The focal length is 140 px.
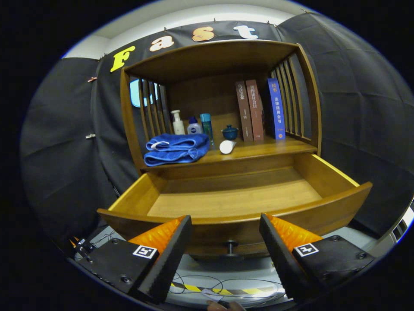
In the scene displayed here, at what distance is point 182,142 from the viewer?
0.406 meters

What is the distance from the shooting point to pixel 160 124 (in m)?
0.565

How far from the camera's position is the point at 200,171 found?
1.597 feet

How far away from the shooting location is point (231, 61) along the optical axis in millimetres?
410

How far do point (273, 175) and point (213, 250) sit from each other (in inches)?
12.90

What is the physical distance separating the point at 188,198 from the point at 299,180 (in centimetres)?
34.2

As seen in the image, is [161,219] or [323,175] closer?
[161,219]

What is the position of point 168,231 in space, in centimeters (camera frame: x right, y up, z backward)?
(-3.7, -7.5, -10.5)

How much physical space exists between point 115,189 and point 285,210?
1551mm

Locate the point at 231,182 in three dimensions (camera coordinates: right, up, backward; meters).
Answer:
(0.076, -0.098, -0.436)

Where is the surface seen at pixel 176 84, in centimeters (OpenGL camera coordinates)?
(-17.0, 41.8, -62.8)

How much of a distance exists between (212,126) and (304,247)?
0.663 metres

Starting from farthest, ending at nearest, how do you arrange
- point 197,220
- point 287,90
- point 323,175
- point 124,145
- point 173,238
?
point 124,145 → point 287,90 → point 323,175 → point 197,220 → point 173,238

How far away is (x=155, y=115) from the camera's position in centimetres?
53.3

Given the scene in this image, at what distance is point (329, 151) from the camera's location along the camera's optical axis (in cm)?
65.8

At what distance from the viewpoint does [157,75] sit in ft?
1.468

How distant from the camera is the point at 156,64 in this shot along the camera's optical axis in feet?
1.127

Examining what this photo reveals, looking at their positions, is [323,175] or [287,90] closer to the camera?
[323,175]

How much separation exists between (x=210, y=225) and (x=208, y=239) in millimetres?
45

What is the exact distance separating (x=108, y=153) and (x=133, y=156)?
101.0cm

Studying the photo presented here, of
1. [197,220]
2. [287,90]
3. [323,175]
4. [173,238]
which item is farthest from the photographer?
[287,90]

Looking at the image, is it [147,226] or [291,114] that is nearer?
[147,226]

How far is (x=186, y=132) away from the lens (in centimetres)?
66.5
